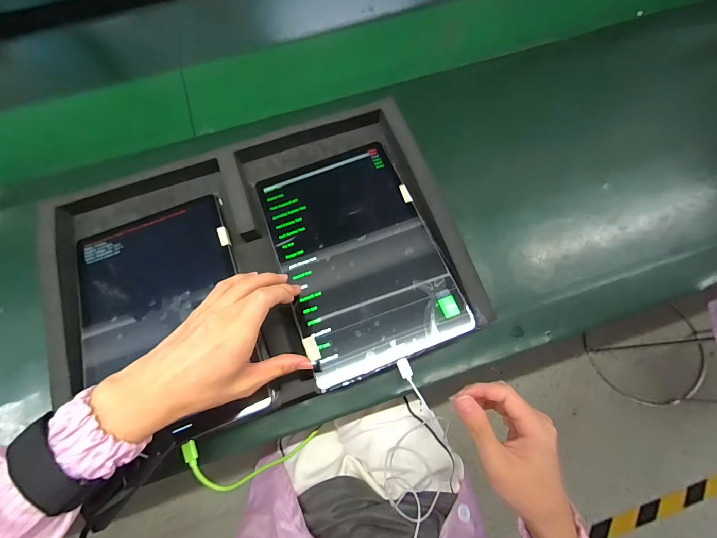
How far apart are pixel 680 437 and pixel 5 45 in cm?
184.5

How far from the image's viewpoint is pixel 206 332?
24.0cm

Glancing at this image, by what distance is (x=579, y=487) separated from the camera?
976 millimetres

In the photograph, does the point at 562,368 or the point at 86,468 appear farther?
the point at 562,368

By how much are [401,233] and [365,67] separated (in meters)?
0.28

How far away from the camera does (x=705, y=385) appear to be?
95.7 cm

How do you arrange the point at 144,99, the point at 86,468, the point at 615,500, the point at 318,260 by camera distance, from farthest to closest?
the point at 615,500, the point at 144,99, the point at 318,260, the point at 86,468

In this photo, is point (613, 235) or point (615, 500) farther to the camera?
point (615, 500)

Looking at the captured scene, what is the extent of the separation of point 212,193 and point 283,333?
0.20 meters

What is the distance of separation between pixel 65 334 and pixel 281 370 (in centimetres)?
24.1

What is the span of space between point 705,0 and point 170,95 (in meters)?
0.80

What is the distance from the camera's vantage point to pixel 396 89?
46.4cm

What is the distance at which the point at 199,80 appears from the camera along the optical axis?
0.47 meters

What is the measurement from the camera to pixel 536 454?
0.818 ft

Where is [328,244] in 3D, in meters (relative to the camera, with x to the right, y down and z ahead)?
(-0.033, -0.028, 0.357)

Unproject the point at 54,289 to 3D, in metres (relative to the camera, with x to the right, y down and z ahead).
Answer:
(-0.315, 0.022, 0.333)

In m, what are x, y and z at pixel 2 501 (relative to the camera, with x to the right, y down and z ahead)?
(-0.212, 0.139, 0.191)

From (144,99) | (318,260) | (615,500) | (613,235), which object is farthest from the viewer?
(615,500)

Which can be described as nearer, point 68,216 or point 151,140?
point 68,216

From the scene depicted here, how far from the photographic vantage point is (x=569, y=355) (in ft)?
3.37

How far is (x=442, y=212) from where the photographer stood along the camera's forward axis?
365 millimetres

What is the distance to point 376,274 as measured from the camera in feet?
1.11

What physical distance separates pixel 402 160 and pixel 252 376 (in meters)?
0.29
